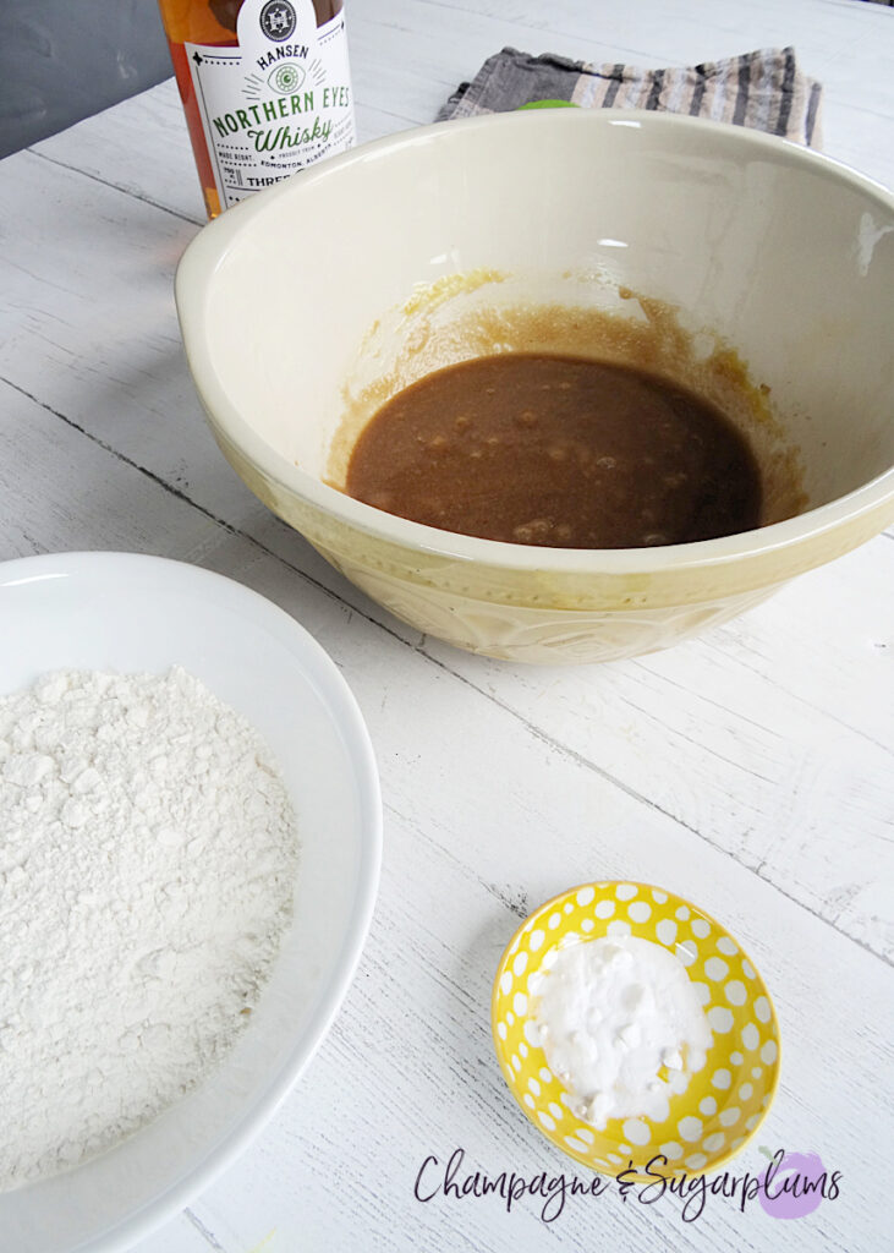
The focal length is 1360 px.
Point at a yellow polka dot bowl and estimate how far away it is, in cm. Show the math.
Location: (703, 1093)
Opposite edges: (541, 907), (739, 1148)
Span in the image = sqrt((739 - 541)^2 + (1148 - 907)^2) = 312 px
True span: about 9.6 cm
Depth = focal length * true span / span in the image = 1360 * 9.6 / 312 = 41.8 cm
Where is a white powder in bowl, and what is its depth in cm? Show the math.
Location: (620, 1027)
Opposite edges: (582, 944), (661, 1119)
Span in the image = sqrt((661 - 582)^2 + (1119 - 944)^2) = 192 px
True span: about 5.9 cm
Depth = focal length * true span / span in the image = 1360 * 5.9 / 192 = 41.8 cm
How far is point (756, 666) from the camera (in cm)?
52.8
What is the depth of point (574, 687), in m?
0.52
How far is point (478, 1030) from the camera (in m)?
0.43
